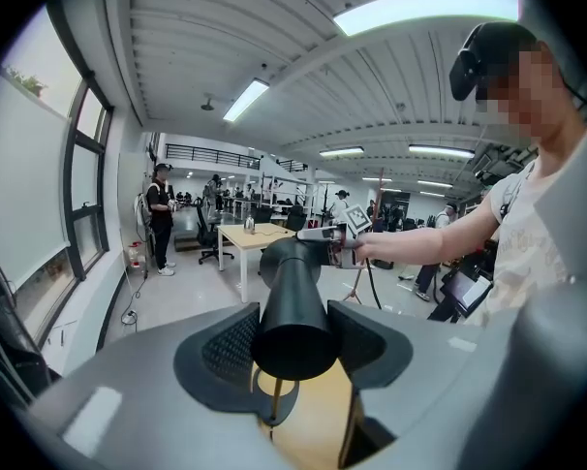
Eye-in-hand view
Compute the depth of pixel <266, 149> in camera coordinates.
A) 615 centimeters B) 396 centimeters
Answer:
B
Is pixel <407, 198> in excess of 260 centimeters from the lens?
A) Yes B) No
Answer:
A
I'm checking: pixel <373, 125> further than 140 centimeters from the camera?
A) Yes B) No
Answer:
A
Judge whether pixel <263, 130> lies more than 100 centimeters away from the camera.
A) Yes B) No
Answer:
A
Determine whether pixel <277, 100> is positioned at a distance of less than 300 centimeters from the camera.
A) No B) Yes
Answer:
B
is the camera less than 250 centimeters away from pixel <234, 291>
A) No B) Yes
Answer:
B
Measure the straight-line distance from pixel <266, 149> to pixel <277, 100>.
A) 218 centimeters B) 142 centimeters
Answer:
A
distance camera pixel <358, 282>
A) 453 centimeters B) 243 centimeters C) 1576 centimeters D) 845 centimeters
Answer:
B
